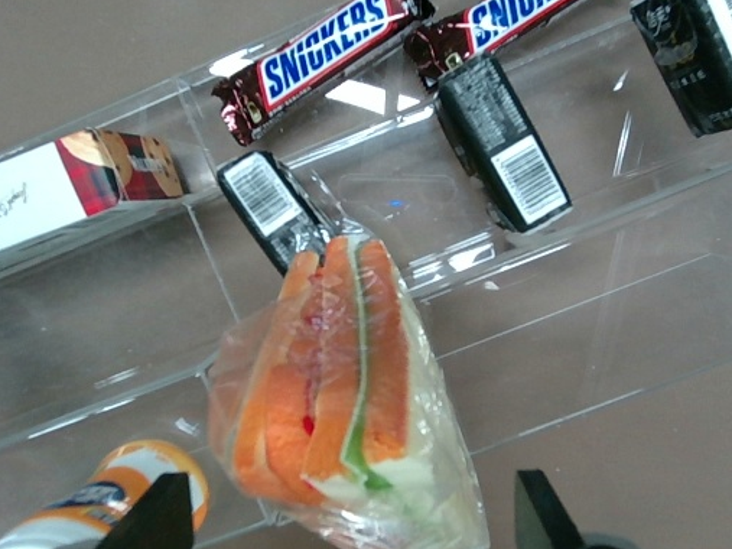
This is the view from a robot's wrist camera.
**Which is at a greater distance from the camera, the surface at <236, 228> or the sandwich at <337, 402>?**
the surface at <236, 228>

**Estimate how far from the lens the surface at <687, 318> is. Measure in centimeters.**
approximately 35.2 cm

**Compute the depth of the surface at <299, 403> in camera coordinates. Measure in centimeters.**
approximately 14.9 cm

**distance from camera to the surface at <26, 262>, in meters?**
approximately 0.326 m

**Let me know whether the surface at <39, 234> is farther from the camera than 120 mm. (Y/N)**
Y

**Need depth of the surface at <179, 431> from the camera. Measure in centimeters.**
approximately 26.2 cm

